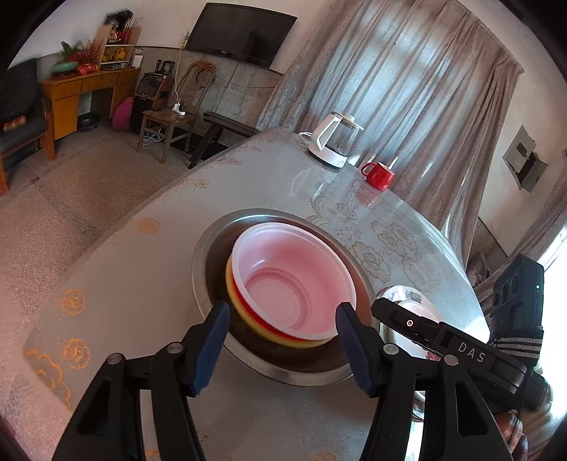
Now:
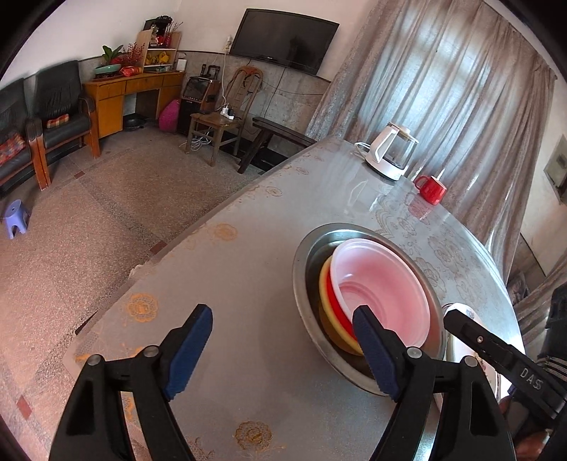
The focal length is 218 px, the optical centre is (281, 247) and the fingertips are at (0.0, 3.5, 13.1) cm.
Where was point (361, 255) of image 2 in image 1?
[274, 239]
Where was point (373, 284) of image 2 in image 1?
[293, 269]
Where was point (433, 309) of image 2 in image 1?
[363, 293]
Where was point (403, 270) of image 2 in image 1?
[325, 253]
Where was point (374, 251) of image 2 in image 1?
[289, 235]
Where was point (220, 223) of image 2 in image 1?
[144, 218]
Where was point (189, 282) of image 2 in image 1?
[113, 276]
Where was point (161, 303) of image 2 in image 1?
[88, 296]
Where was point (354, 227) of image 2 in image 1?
[271, 212]
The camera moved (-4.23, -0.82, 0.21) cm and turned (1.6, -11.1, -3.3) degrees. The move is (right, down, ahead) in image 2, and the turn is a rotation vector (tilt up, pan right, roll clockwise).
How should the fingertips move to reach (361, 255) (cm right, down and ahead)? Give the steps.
In image 1: (274, 239)
Lens distortion: too large to triangulate
Depth: about 20.4 cm
Right of the camera: about 7.8 cm
Down from the camera: about 0.8 cm
Offset = (right, down, depth) - fingertips = (7.8, 0.8, 20.4) - (0.0, 3.5, 13.1) = (7.8, -2.7, 7.3) cm
Between the fingers? no
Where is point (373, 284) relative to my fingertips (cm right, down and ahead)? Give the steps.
In image 1: (293, 269)
Lens distortion: too large to triangulate
Depth: about 21.6 cm
Right of the camera: about 9.8 cm
Down from the camera: about 3.9 cm
Offset = (right, down, depth) - fingertips = (9.8, 3.9, 21.6) - (0.0, 3.5, 13.1) = (9.8, 0.4, 8.5) cm
Between the fingers? no
